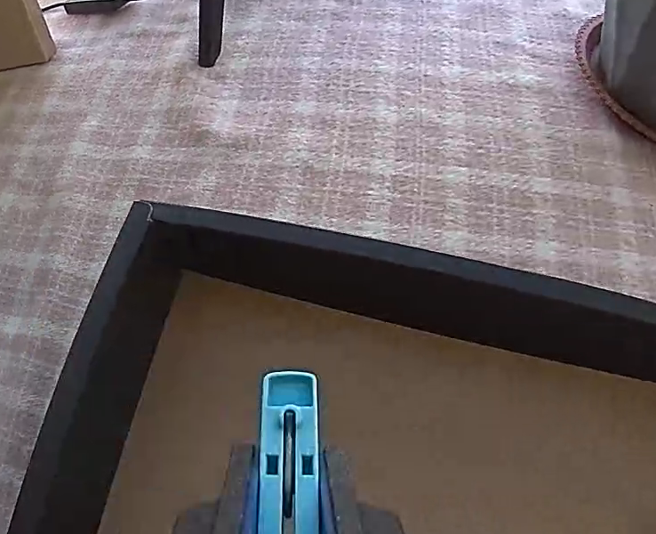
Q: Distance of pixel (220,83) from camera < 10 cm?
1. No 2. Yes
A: 1.
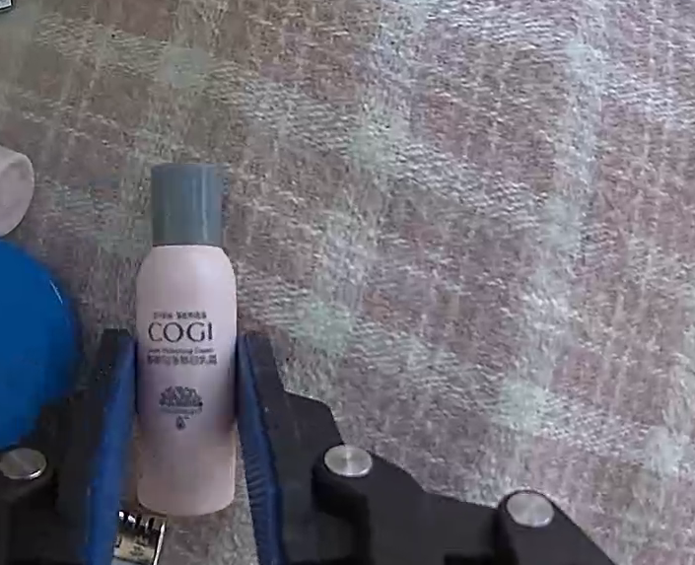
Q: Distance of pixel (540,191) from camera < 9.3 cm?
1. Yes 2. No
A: 2.
